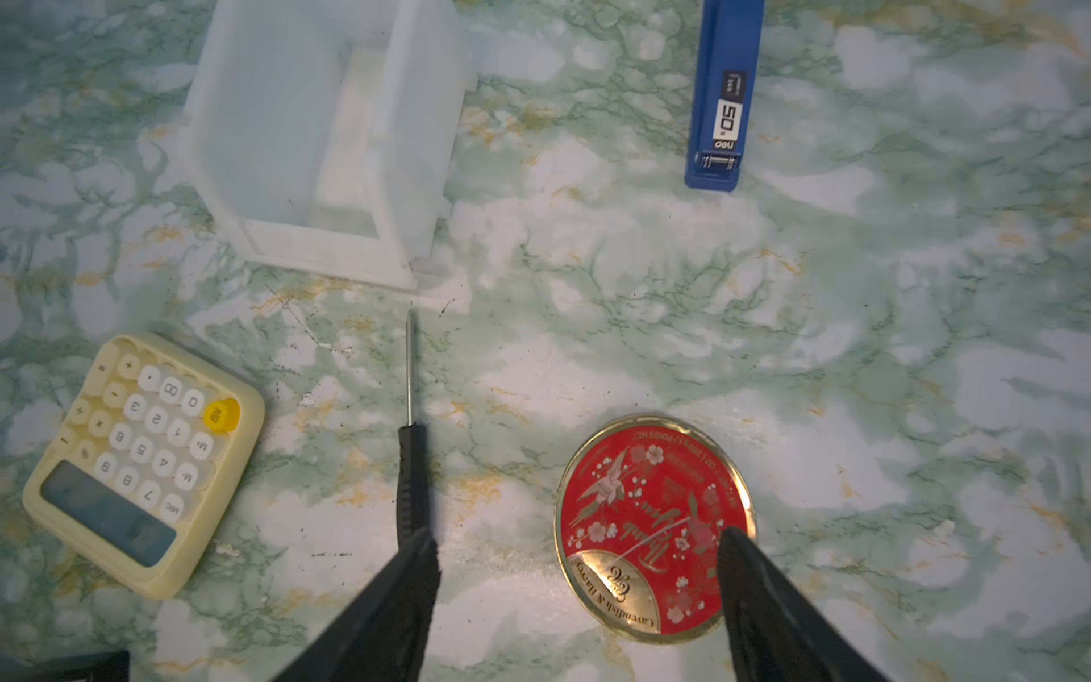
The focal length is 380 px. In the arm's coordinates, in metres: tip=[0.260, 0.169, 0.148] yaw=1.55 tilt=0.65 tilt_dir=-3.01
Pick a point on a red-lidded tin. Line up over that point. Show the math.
Red-lidded tin: pixel (653, 489)
Spot straight below the gripper: (584, 475)
Offset right in the image ≈ 0.034 m
Offset up in the image ≈ -0.005 m
Image right, in the arm's axes = (cos(yaw), sin(yaw)) = (cos(1.55), sin(1.55)) = (0.021, 1.000)
Image up, in the arm's axes = (-sin(yaw), cos(yaw)) = (-1.000, 0.021)
Move = offset right · image right + offset up · image up = 0.034 · (0.021, 1.000) + (-0.005) · (-1.000, 0.021) = (0.006, 0.034) m
Goal = tip + move = (0.260, 0.169) + (0.006, 0.034) = (0.266, 0.203) m
Length of the move = √(0.006² + 0.034²) = 0.035 m
Already lined up (within 0.02 m)? 0.035 ≥ 0.02, so no
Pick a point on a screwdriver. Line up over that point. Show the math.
Screwdriver: pixel (415, 505)
Spot straight below the gripper: (584, 475)
Offset right in the image ≈ -0.102 m
Offset up in the image ≈ -0.022 m
Image right, in the arm's axes = (cos(yaw), sin(yaw)) = (cos(1.55), sin(1.55)) = (0.021, 1.000)
Image up, in the arm's axes = (-sin(yaw), cos(yaw)) = (-1.000, 0.021)
Move = offset right · image right + offset up · image up = -0.102 · (0.021, 1.000) + (-0.022) · (-1.000, 0.021) = (0.020, -0.102) m
Goal = tip + move = (0.260, 0.169) + (0.020, -0.102) = (0.280, 0.067) m
Length of the move = √(0.020² + (-0.102)²) = 0.104 m
Already lined up (within 0.02 m)? 0.104 ≥ 0.02, so no
